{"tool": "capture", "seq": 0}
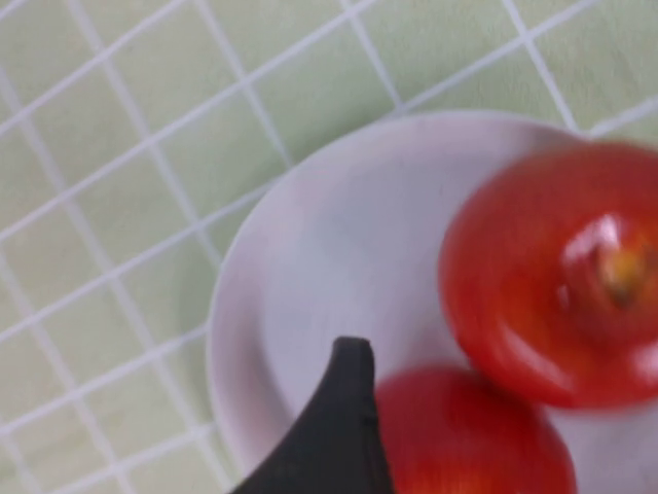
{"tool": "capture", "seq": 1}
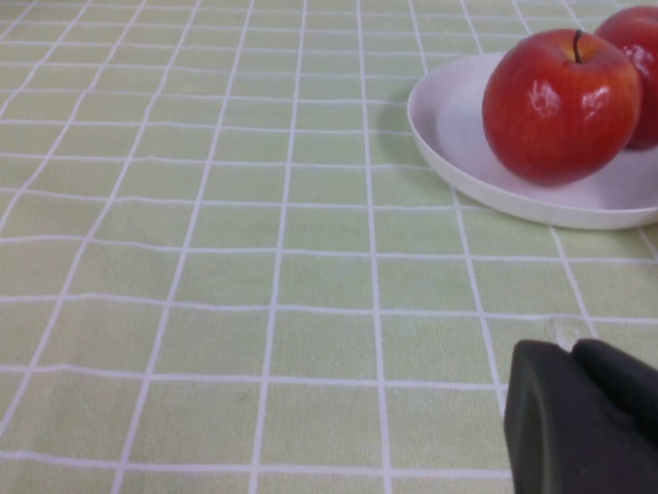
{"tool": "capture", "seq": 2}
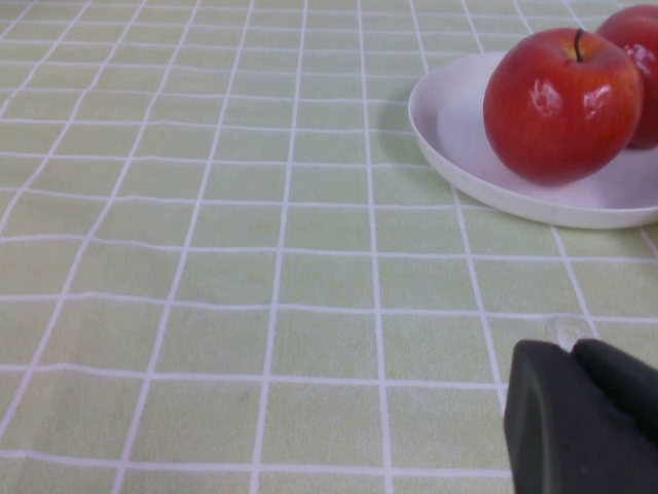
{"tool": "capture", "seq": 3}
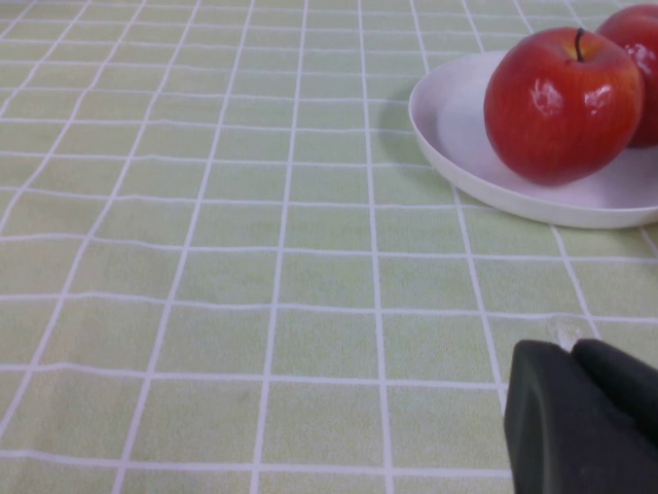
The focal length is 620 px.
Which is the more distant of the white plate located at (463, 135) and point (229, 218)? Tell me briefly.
The white plate located at (463, 135) is the farther one.
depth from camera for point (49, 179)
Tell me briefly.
That's 36.6cm.
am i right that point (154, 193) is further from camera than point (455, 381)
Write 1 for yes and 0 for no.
1
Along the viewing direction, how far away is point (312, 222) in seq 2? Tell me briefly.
I'd say 33.6cm.
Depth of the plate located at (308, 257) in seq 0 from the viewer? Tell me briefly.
The camera is 25.9cm from the plate located at (308, 257) in seq 0.
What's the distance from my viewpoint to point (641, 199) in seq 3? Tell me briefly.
Approximately 34.9cm.
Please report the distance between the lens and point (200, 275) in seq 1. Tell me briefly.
Somewhere near 30.6cm.
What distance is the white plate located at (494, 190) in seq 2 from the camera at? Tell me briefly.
Approximately 33.0cm.
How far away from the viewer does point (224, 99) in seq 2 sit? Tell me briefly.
Looks like 44.2cm.
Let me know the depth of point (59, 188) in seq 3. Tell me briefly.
About 36.0cm from the camera.
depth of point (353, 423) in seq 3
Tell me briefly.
It's about 24.2cm away.
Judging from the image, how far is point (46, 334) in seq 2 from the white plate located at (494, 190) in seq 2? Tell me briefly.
Straight line: 23.0cm.
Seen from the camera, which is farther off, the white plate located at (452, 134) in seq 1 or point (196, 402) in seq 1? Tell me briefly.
Probably the white plate located at (452, 134) in seq 1.
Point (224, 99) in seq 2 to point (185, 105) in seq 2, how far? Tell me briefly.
About 2.8cm apart.
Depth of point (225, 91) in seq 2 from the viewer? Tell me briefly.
Estimated at 45.2cm.
